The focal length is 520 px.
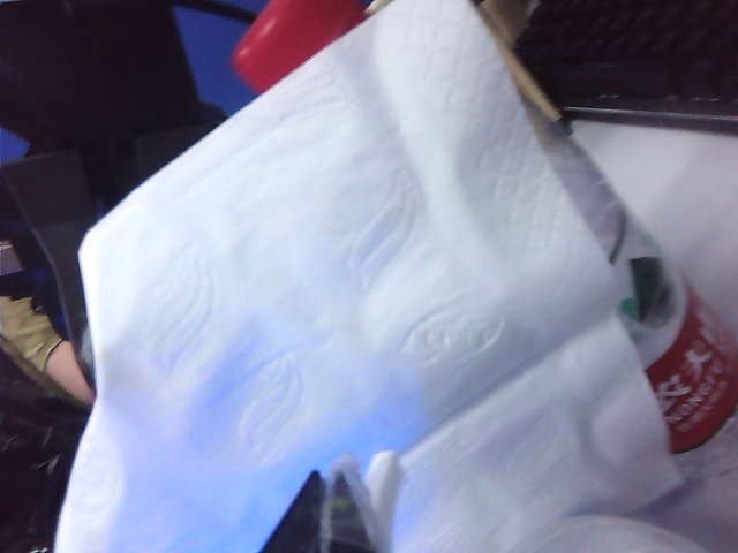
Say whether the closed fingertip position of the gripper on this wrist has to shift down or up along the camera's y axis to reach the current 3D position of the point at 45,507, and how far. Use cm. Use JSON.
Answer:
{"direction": "down", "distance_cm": 14.1}

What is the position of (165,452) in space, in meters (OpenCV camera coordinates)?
(-0.045, 0.038, 0.113)

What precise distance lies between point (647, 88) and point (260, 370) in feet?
0.978

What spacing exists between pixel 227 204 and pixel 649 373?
13.2 centimetres

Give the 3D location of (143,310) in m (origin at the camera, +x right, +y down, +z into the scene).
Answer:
(-0.043, 0.007, 0.097)

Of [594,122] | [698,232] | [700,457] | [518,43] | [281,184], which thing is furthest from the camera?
[518,43]

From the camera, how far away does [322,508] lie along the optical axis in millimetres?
85

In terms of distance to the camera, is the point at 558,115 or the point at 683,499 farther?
the point at 558,115

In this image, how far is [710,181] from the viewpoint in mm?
277

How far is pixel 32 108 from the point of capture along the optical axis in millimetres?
156

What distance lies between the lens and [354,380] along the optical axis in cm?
10.5

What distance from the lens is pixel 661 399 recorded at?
0.165 meters

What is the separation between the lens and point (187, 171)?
97mm

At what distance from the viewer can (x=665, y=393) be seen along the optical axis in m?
0.164

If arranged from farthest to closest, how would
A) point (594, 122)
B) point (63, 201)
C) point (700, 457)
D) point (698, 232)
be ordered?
point (594, 122) → point (698, 232) → point (700, 457) → point (63, 201)

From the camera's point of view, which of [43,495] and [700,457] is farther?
[43,495]

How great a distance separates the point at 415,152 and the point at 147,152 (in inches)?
3.66

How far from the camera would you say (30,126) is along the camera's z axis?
0.524 feet

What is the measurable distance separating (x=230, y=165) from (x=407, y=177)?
3.4 centimetres

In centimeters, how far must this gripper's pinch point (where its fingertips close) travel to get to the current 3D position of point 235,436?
2.7

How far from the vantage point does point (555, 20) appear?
1.343 ft

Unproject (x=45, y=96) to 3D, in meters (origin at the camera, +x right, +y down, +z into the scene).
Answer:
(-0.097, -0.053, 0.155)

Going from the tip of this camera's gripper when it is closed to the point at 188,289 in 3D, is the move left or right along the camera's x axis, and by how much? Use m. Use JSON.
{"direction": "left", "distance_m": 0.025}

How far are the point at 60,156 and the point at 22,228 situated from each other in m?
0.024

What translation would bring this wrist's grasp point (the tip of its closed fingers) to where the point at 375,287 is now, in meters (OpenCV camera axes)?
(0.009, -0.035, 0.008)

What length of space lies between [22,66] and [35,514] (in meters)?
0.376
